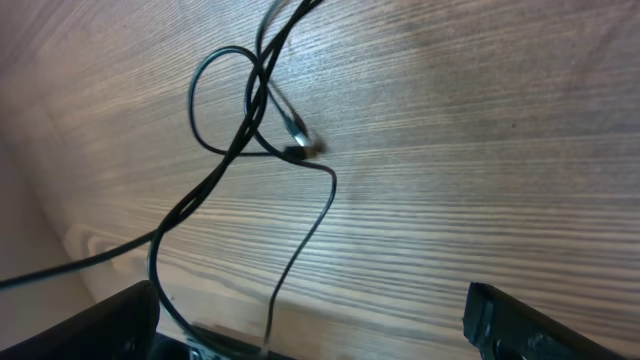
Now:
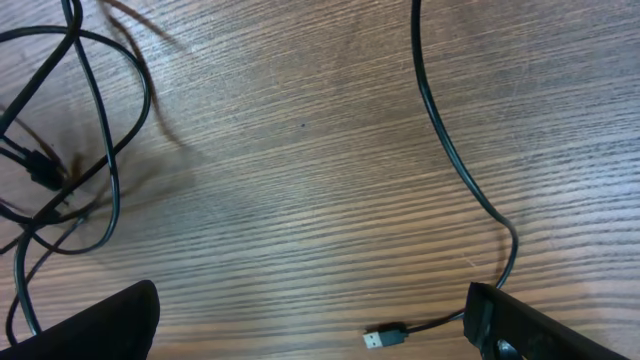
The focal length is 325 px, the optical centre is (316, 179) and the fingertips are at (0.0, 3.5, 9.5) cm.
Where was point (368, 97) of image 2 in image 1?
[596, 107]
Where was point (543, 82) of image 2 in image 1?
out of view
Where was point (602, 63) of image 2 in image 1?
out of view
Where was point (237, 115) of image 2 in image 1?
[450, 108]
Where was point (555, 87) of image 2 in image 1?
out of view
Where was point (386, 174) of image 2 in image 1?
[592, 186]
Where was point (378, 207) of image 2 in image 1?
[570, 218]
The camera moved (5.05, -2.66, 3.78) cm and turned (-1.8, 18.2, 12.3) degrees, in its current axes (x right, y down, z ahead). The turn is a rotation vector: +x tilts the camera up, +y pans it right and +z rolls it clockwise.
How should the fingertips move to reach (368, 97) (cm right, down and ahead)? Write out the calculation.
In image 1: (596, 107)
Lens distortion: small
Corrected for the turn = (596, 107) rotated by (1.8, -18.2, -12.3) degrees = (435, 71)
Disparity in x = 435 - 368 = 67 px
Pixels from centre = 435 - 316 = 119 px
Depth = (focal length * move right - pixels from centre * move ahead) / disparity = (325 * 5.05 - 119 * 3.78) / 67 = (1641.25 - 449.82) / 67 = 1191.43 / 67 = 17.8 cm
Right of the camera = (x - centre x) * depth / focal length = (368 - 316) * 17.8 / 325 = 2.8 cm
Down from the camera = (y - centre y) * depth / focal length = (97 - 179) * 17.8 / 325 = -4.5 cm
Offset = (right, down, depth) - fingertips = (2.8, -4.5, 17.8) - (0.0, 3.5, 9.5) = (2.8, -8.0, 8.3) cm
Between the fingers? no
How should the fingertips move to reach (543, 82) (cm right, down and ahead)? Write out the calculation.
In image 1: out of view, so can't triangulate
Depth ~ 15.4 cm
Right of the camera = (x - centre x) * depth / focal length = (543 - 316) * 15.4 / 325 = 10.8 cm
Down from the camera = (y - centre y) * depth / focal length = (82 - 179) * 15.4 / 325 = -4.6 cm
Offset = (right, down, depth) - fingertips = (10.8, -4.6, 15.4) - (0.0, 3.5, 9.5) = (10.8, -8.1, 5.9) cm
Between the fingers? no
